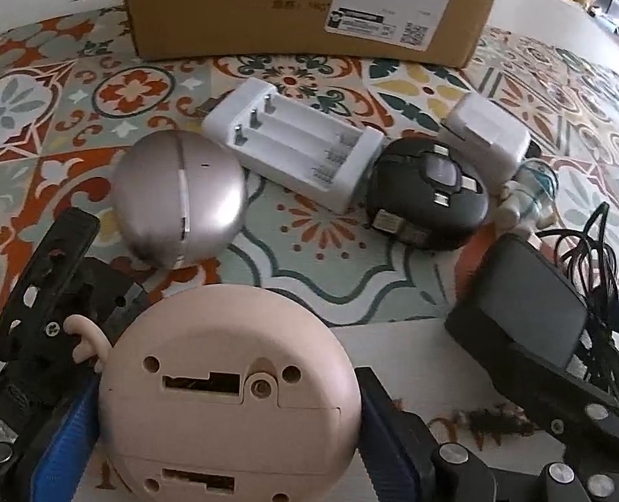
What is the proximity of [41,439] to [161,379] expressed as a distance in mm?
32

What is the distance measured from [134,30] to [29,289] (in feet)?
0.594

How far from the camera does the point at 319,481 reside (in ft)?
0.291

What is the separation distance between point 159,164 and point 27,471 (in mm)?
114

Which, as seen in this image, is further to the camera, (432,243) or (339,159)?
(339,159)

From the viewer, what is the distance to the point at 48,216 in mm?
155

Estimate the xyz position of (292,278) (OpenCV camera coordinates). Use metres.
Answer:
(-0.007, 0.011, 0.157)

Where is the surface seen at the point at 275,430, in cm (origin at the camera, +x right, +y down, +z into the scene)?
(-0.7, 4.2, 8.8)

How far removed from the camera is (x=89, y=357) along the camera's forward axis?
10.1 centimetres

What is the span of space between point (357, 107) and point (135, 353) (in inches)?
7.26

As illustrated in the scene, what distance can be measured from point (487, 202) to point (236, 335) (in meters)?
0.129

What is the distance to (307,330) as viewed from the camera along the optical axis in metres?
0.096

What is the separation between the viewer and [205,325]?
8.9 centimetres

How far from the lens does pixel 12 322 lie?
97mm

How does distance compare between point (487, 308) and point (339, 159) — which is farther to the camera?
point (339, 159)

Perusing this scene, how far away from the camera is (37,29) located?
251 millimetres

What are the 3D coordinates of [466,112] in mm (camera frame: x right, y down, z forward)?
(83, -70, 189)

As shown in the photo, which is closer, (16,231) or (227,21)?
(16,231)

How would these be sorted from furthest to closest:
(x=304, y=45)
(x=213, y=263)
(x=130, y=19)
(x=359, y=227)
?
(x=304, y=45)
(x=130, y=19)
(x=359, y=227)
(x=213, y=263)

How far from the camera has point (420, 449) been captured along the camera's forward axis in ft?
0.263

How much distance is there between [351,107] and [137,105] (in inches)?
4.74

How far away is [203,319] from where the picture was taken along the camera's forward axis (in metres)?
0.090

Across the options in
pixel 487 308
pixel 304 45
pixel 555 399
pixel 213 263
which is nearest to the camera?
pixel 555 399
